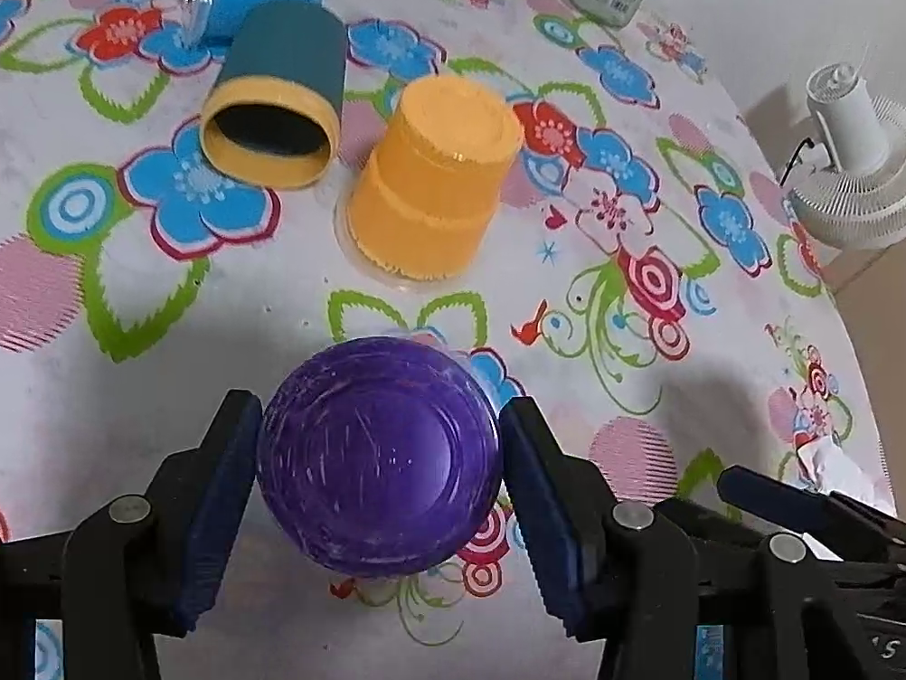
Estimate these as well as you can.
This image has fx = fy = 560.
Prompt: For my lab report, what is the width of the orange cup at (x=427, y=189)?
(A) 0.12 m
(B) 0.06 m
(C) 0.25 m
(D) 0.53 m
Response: B

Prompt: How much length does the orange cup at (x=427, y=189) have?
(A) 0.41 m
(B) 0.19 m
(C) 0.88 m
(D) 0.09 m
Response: D

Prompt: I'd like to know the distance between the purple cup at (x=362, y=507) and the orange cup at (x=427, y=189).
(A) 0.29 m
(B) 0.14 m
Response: B

